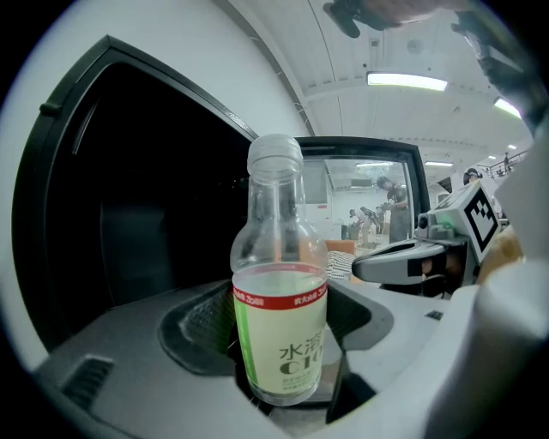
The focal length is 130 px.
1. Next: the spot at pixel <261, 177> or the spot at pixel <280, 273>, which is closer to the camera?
the spot at pixel <280, 273>
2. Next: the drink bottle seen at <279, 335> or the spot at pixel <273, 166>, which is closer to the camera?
the drink bottle seen at <279, 335>
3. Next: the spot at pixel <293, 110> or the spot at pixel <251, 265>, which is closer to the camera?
the spot at pixel <251, 265>
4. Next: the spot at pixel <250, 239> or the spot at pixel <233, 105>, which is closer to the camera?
the spot at pixel <250, 239>
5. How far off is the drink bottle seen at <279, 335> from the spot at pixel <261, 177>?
10.7 cm
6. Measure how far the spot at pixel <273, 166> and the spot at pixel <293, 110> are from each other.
229.5 cm
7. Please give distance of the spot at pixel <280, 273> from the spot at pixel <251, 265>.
2.0 cm
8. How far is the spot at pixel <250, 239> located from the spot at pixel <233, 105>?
92.5 cm
